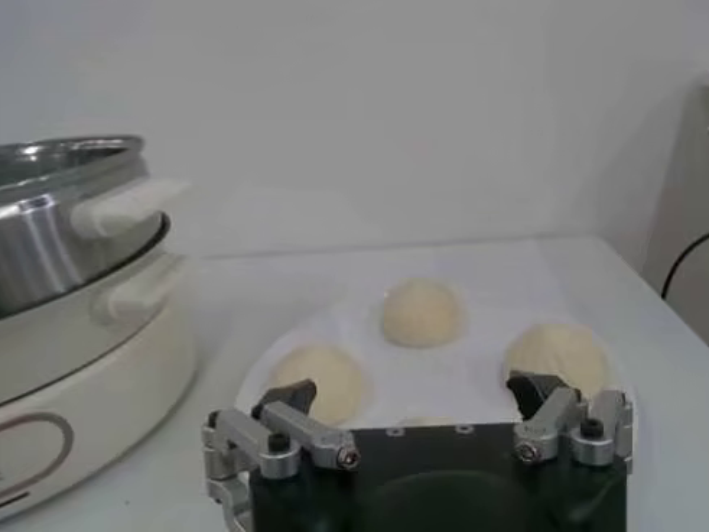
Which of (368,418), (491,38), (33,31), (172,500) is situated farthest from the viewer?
(33,31)

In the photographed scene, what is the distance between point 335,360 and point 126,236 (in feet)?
0.655

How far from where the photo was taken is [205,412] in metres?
0.421

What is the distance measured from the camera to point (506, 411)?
0.373m

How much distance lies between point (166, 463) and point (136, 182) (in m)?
0.220

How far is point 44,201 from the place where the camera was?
1.068 ft

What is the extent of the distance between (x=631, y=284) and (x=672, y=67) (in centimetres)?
27.5

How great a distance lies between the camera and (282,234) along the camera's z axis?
2.423 ft

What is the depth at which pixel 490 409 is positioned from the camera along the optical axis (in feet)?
1.237

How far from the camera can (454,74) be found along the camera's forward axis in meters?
0.601

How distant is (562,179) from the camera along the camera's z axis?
64.7 cm

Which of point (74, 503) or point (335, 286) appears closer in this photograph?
point (74, 503)

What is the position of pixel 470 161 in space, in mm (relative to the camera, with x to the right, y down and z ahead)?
(160, -144, 650)

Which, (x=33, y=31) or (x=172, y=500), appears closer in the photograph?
(x=172, y=500)

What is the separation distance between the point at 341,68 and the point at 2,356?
480 mm

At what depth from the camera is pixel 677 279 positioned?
67.7 centimetres

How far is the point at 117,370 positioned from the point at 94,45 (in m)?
0.486

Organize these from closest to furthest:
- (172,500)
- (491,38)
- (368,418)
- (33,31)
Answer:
(172,500) < (368,418) < (491,38) < (33,31)

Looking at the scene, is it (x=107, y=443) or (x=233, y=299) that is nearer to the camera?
(x=107, y=443)

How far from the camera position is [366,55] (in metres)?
0.606

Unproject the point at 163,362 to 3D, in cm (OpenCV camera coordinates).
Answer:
(-16.7, 8.4, 42.8)

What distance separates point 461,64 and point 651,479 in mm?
498

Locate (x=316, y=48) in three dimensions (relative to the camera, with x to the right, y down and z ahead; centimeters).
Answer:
(-4.7, -27.5, 61.2)
